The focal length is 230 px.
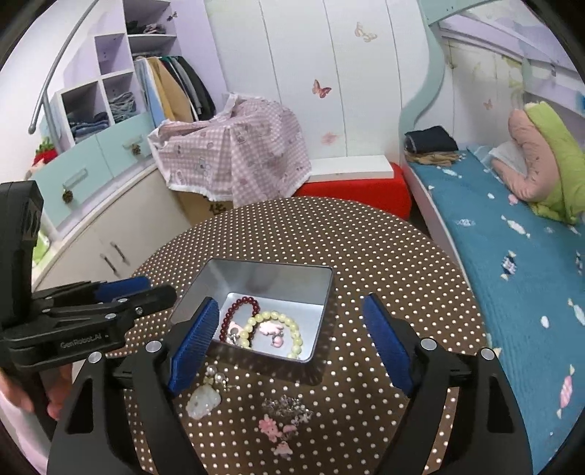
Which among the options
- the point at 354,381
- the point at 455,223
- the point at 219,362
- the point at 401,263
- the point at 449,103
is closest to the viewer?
the point at 354,381

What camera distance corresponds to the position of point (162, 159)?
36.26 inches

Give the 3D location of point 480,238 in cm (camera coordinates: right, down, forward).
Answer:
(69.6, -1.6, 60.1)

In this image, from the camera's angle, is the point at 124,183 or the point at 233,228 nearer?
the point at 233,228

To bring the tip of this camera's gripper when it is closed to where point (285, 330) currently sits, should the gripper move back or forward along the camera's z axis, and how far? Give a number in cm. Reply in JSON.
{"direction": "forward", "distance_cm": 10.4}

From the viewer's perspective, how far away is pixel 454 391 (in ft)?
0.431

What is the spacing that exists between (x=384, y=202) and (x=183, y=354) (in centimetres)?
138.0

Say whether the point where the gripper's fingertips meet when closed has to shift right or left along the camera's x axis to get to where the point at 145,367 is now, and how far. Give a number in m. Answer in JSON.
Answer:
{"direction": "left", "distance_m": 0.050}

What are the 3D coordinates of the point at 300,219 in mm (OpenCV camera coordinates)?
(21, -43, 399)

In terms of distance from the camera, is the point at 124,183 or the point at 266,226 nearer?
the point at 266,226

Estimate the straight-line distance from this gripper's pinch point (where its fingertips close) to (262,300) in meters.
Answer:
0.151

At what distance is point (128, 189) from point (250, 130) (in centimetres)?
60.4

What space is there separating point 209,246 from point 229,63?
1466 millimetres

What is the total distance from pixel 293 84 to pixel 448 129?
3.634 ft

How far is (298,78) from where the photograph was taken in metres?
1.180

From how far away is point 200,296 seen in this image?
235 mm

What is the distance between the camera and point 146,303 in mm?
130

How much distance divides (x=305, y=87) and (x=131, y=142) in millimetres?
1096

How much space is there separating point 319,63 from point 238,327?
151.5cm

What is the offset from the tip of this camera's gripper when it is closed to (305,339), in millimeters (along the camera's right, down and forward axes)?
(17, 64, 90)

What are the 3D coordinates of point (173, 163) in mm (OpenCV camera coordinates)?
(-542, -379, 923)

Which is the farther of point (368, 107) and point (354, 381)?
point (368, 107)

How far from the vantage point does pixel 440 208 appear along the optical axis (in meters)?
0.809

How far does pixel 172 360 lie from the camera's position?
0.065 meters

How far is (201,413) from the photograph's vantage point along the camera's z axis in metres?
0.165

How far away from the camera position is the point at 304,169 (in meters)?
1.325

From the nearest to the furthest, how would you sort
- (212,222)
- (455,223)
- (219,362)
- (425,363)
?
(425,363) < (219,362) < (212,222) < (455,223)
